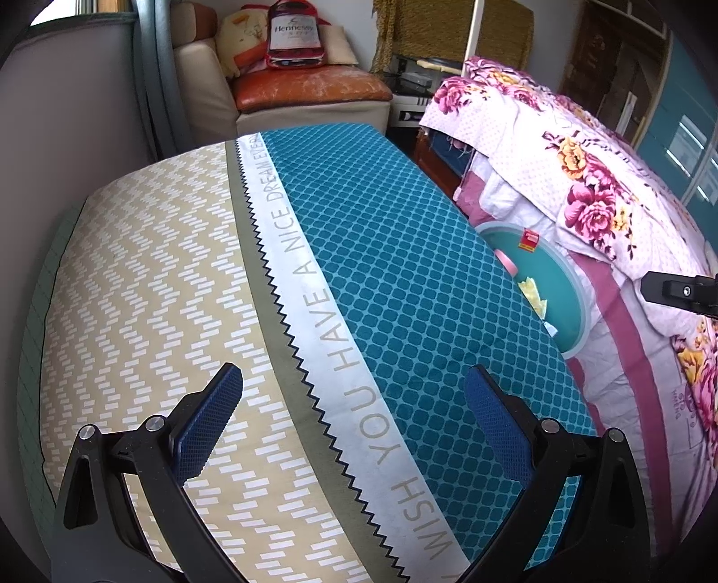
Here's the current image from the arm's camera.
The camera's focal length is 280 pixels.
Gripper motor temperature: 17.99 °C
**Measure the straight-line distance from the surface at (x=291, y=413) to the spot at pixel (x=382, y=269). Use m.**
0.141

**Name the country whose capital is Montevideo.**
Uruguay

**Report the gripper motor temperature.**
17.99 °C

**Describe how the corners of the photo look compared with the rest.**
Dark, with black vignetting.

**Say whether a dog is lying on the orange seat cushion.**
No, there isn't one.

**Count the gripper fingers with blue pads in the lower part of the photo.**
There are two gripper fingers with blue pads.

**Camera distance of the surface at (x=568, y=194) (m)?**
0.375

